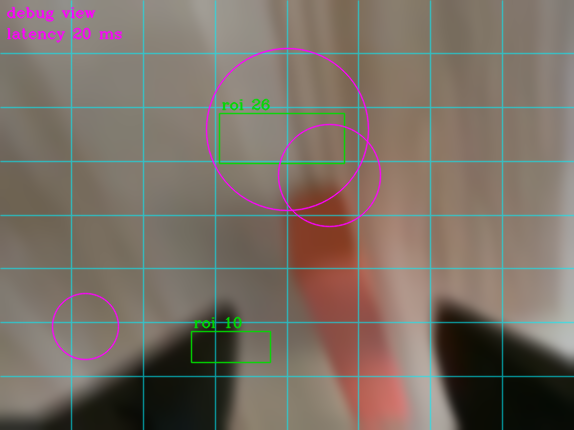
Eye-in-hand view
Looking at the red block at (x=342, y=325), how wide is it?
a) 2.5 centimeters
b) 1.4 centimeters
b
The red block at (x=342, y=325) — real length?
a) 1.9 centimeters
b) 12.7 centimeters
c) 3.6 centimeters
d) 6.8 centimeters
d
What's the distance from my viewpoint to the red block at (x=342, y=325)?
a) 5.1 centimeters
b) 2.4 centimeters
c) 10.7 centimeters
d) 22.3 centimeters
c
